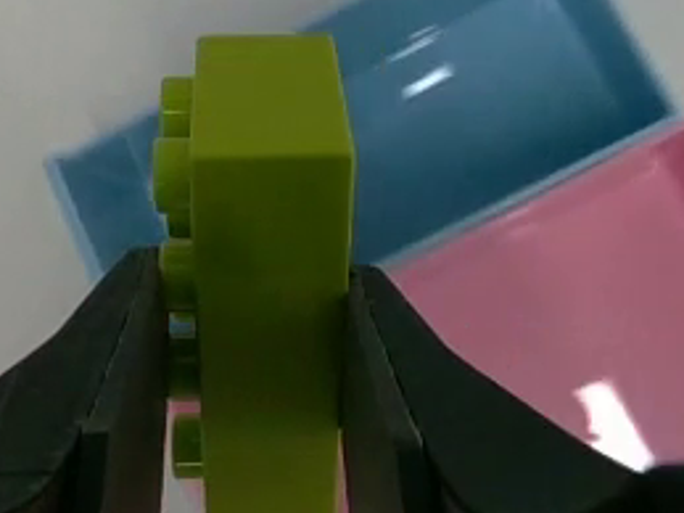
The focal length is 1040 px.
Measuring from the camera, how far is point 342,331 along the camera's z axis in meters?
0.132

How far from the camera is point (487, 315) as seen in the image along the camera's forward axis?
35.1cm

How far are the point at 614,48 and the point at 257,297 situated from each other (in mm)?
213

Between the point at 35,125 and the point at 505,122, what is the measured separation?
0.173 meters

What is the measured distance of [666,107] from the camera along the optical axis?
11.04 inches

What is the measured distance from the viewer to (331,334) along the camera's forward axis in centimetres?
13.2

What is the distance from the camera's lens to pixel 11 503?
0.063 meters

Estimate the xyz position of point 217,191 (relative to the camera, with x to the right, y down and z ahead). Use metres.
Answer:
(-0.014, -0.008, 0.119)

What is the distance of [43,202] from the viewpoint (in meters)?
0.381

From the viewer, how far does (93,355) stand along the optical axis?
0.103 m

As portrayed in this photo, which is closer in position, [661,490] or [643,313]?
[661,490]

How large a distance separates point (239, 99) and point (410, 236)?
23.1cm

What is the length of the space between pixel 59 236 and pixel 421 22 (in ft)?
0.503

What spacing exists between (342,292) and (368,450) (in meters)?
0.031

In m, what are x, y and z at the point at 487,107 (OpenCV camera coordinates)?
(0.049, -0.051, 0.352)

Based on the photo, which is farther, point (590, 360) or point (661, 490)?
point (590, 360)

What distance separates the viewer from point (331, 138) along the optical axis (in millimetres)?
119

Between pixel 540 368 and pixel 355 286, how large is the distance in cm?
23.1

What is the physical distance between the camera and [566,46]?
348 millimetres

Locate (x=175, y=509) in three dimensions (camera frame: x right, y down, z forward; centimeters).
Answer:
(-5.8, 8.6, 36.9)
